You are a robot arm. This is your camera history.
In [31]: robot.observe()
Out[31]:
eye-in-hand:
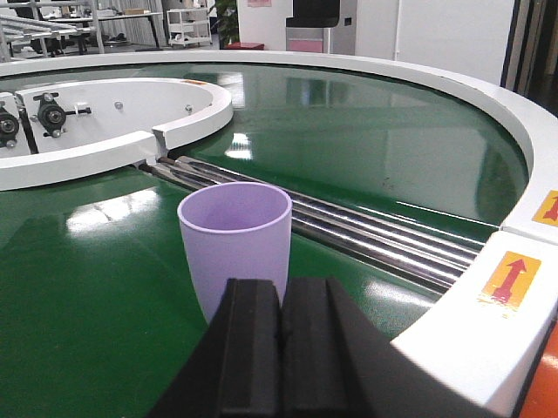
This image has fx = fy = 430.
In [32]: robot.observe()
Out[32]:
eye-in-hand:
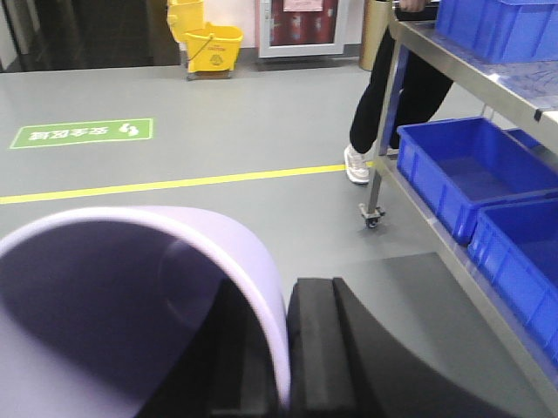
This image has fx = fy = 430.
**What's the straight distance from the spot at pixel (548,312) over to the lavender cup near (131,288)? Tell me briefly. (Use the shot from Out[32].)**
I get 41.7 inches.

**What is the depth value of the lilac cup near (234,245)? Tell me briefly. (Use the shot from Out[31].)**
The lilac cup near (234,245) sits about 10.2 inches away.

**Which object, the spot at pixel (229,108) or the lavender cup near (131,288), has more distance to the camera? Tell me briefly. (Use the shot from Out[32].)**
The farther one is the spot at pixel (229,108).

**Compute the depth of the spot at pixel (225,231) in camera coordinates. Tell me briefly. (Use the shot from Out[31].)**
Looks like 10.1 inches.

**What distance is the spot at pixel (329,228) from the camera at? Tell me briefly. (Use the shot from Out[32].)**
Approximately 75.4 inches.

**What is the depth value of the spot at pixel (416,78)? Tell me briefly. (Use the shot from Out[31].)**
Its depth is about 42.6 inches.

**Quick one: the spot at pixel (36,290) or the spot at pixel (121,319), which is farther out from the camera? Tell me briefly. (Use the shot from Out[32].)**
The spot at pixel (121,319) is the more distant one.

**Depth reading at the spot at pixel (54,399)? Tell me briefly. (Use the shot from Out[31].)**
The depth is 10.8 inches.

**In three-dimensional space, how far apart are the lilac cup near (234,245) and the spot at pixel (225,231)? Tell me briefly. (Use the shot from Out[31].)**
Approximately 0.4 inches.

